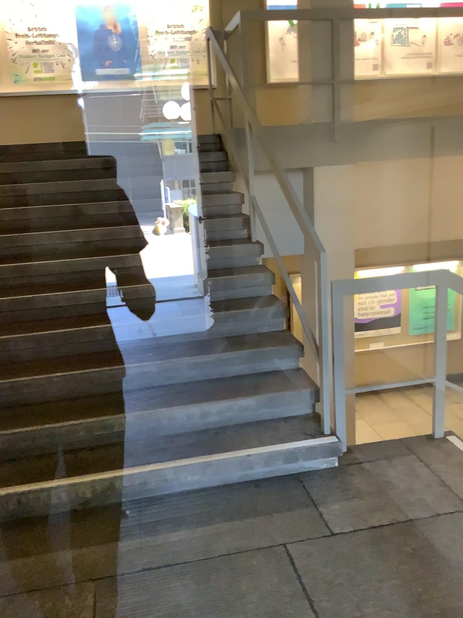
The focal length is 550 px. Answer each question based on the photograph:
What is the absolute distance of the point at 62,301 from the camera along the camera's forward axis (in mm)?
1361

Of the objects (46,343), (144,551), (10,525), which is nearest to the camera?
(46,343)

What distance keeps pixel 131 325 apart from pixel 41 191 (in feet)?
7.53

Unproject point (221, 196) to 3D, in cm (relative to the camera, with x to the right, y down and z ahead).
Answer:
(-8, -91, 438)

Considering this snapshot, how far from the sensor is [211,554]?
2.26m

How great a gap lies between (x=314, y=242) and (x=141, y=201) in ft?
6.98

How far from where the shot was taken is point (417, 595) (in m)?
2.01

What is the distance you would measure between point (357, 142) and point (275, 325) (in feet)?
7.62

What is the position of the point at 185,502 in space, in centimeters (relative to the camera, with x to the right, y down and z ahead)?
(-22, 91, 260)

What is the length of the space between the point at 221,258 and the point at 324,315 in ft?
4.04

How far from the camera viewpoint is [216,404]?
3.00 meters

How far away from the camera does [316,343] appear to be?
9.72 feet

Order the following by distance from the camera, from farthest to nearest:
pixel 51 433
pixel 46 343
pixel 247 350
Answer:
pixel 247 350 > pixel 51 433 > pixel 46 343

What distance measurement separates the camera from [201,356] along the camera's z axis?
3.23 metres

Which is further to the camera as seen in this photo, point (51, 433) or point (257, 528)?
point (51, 433)

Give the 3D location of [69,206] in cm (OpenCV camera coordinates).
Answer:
(-34, -21, 113)

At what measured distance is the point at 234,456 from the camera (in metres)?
2.72

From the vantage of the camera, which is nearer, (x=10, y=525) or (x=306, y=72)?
(x=10, y=525)

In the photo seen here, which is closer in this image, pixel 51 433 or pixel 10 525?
pixel 10 525

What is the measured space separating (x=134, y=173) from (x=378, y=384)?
2844 millimetres

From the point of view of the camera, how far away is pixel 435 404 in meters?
3.03

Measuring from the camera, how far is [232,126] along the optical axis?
4440mm

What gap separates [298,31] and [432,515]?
12.7ft
